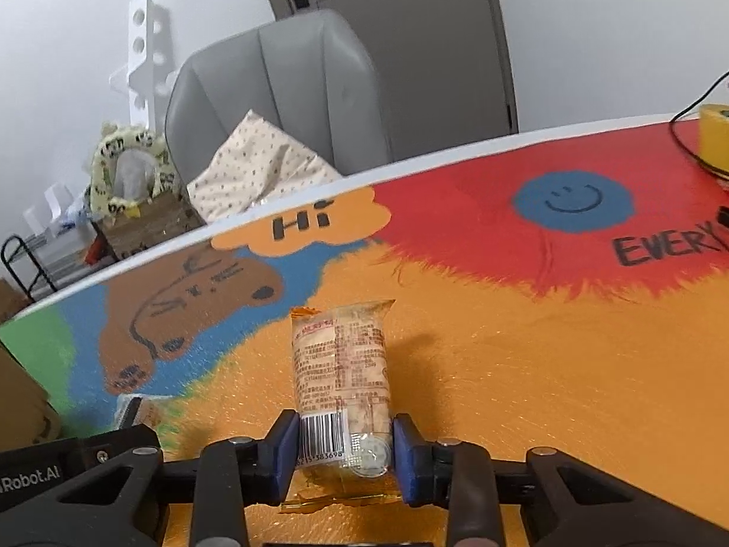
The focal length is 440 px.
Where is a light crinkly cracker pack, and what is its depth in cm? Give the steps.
Position in the image: (341, 378)
Opposite edges: (297, 407), (388, 405)
Apparent size = sqrt((388 - 297)^2 + (407 - 405)^2) = 91 px
Real size ≈ 3.0 cm
Distance from the camera = focal length * real size / apparent size = 440 * 3.0 / 91 = 14.5 cm
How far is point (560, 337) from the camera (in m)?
0.201
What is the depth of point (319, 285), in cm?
28.7
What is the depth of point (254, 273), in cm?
32.0
